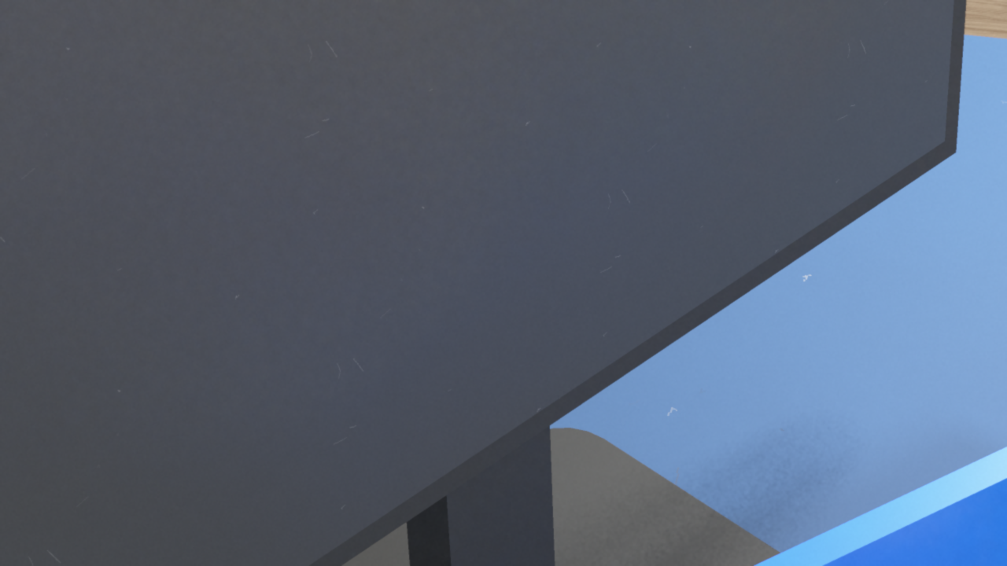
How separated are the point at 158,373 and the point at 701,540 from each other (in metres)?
0.343

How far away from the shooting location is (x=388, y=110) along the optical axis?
40.93 inches

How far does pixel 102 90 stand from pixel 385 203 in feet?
0.486

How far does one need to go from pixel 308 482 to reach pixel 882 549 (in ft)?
0.690

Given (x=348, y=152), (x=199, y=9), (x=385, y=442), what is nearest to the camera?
(x=199, y=9)

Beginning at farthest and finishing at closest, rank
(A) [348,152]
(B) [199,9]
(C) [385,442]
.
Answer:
(C) [385,442]
(A) [348,152]
(B) [199,9]

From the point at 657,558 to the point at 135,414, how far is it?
1.077 ft

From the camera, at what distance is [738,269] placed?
1.237 metres

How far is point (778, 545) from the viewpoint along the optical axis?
1.298 meters

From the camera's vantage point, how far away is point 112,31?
0.932 meters

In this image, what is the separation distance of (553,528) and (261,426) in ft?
0.691

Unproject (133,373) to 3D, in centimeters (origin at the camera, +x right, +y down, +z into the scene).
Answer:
(-12.0, 2.9, 100.7)

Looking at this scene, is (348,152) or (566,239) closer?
(348,152)

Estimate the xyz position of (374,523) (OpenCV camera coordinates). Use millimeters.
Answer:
(-47, 88, 1139)

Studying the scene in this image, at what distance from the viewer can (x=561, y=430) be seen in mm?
1344

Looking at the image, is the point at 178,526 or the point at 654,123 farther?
the point at 654,123

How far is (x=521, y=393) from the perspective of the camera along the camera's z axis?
1.168 m

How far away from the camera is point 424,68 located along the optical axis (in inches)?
41.08

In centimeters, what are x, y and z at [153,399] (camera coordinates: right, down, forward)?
(-11.4, 3.8, 102.0)

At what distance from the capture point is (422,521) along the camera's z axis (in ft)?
3.951

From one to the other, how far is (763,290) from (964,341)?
9.6cm

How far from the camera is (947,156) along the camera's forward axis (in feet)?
4.315

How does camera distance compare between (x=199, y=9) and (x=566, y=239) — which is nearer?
(x=199, y=9)
